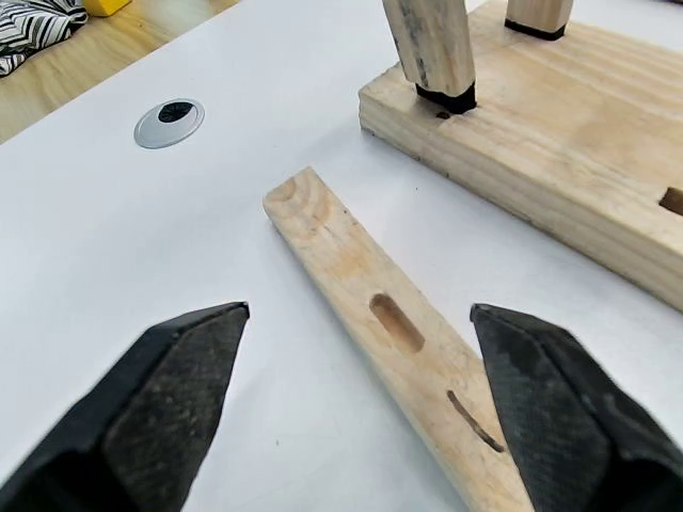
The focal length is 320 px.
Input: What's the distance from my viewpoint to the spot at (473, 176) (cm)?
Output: 18.7
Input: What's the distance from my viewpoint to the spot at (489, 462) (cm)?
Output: 10.8
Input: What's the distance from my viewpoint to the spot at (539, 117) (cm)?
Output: 17.8
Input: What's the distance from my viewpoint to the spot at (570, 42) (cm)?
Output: 20.7
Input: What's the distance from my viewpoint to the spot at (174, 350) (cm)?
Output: 6.3
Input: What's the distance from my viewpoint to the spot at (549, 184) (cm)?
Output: 15.7
